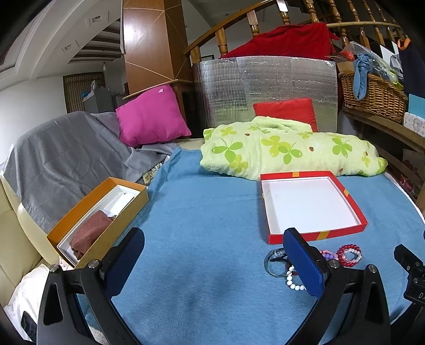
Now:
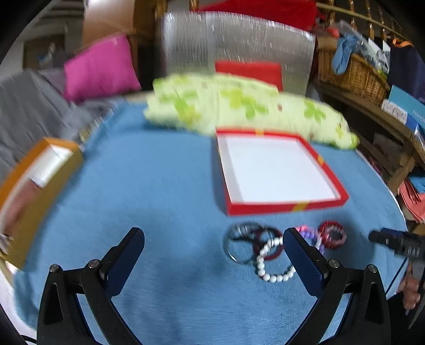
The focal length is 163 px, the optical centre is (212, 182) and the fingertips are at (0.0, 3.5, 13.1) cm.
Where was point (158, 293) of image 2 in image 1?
[215, 295]
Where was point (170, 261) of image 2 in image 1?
[225, 275]
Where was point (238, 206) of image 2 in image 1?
[275, 236]
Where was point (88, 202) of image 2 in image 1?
[157, 234]
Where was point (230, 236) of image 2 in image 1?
[269, 258]
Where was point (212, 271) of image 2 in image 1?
[255, 281]
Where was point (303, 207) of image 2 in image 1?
[326, 235]
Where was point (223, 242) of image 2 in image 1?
[264, 263]
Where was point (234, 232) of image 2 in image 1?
[272, 255]
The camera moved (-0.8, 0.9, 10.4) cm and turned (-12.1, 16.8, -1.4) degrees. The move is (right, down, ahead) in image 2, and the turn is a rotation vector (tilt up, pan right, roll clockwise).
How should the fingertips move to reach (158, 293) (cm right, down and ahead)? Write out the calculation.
Same point in image 1: (215, 295)
Lens distortion: too large to triangulate
Estimated depth ≈ 15.7 cm
Right of the camera ≈ -6.6 cm
Down from the camera ≈ 13.6 cm
Offset = (right, down, depth) - fingertips = (-6.6, 13.6, 15.7) - (0.0, 3.5, 13.1) = (-6.6, 10.1, 2.6) cm
Between the fingers? no
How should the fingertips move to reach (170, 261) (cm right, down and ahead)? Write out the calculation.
Same point in image 1: (225, 275)
Lens distortion: too large to triangulate
Estimated depth ≈ 19.0 cm
Right of the camera ≈ -5.4 cm
Down from the camera ≈ 10.4 cm
Offset = (right, down, depth) - fingertips = (-5.4, 10.4, 19.0) - (0.0, 3.5, 13.1) = (-5.4, 6.9, 5.9) cm
Between the fingers? no
